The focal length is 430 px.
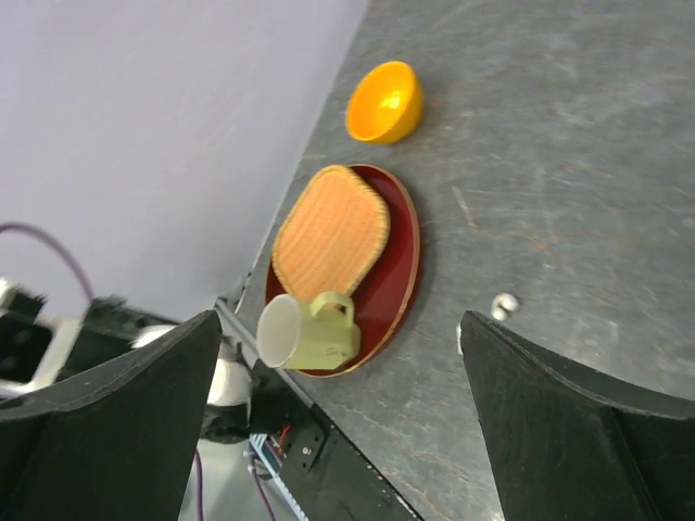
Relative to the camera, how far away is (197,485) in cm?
71.0

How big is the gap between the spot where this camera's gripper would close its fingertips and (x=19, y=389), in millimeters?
259

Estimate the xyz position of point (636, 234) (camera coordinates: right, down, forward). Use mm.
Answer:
(247, -22, 356)

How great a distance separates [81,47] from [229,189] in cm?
30.0

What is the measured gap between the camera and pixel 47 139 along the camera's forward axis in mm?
598

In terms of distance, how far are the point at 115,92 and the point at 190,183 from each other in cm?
17.7

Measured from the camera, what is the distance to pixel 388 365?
507 millimetres

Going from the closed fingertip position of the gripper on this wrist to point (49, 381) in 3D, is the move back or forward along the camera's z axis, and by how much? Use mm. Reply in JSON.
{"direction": "forward", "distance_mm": 140}

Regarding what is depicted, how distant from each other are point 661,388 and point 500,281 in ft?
0.526

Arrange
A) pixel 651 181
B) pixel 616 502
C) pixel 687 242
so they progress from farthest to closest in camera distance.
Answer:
1. pixel 651 181
2. pixel 687 242
3. pixel 616 502

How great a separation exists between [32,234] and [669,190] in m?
0.787

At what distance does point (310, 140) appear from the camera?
29.89 inches

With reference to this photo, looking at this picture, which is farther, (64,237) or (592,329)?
(64,237)

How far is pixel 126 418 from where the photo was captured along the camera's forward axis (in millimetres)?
85

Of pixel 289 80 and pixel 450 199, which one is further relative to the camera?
pixel 289 80

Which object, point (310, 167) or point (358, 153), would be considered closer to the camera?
point (358, 153)

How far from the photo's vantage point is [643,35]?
0.394 meters

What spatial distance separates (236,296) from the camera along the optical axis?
83.2cm

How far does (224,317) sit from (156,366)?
0.739 meters

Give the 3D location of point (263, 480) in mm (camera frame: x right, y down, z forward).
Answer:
(-118, 316, 607)

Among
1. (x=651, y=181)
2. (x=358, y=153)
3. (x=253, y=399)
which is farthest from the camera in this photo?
(x=358, y=153)

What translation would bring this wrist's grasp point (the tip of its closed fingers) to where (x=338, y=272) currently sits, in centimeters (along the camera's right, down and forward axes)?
(-0.8, -0.5, 43.7)

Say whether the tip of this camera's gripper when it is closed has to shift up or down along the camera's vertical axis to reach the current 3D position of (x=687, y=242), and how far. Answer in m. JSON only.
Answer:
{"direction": "up", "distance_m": 0.035}

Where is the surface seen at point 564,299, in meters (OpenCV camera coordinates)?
(0.199, 0.034, 0.384)

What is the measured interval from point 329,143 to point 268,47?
0.682ft

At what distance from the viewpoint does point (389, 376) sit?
1.646ft

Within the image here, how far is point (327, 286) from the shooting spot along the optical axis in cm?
59.7
